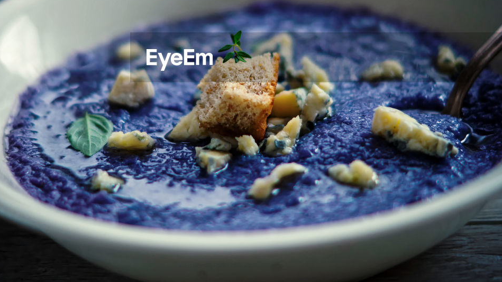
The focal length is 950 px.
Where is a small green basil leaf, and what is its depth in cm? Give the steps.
Position in the image: (89, 133)
Edge pixels: (70, 143), (110, 122)
Apparent span = √((110 − 70)² + (143 − 122)²) = 45 px
True span ≈ 1.5 cm
Distance = focal length × true span ÷ apparent span = 950 × 1.5 ÷ 45 = 31.7 cm
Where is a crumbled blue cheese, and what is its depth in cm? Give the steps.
Position in the image: (410, 133)
Edge pixels: (372, 116), (456, 153)
Apparent span = √((456 − 372)² + (153 − 116)²) = 92 px
True span ≈ 2.7 cm
Distance = focal length × true span ÷ apparent span = 950 × 2.7 ÷ 92 = 27.9 cm
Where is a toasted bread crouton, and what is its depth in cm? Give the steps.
Position in the image: (238, 96)
Edge pixels: (209, 130), (276, 53)
Apparent span = √((276 − 209)² + (130 − 53)²) = 102 px
True span ≈ 3.1 cm
Distance = focal length × true span ÷ apparent span = 950 × 3.1 ÷ 102 = 28.9 cm
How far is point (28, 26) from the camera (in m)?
0.348
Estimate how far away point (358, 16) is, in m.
0.368
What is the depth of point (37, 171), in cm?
29.1
